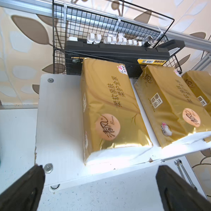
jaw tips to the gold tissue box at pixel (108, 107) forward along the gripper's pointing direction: 7.9 cm
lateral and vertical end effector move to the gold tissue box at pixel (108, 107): 1.0 cm to the right, 1.1 cm up
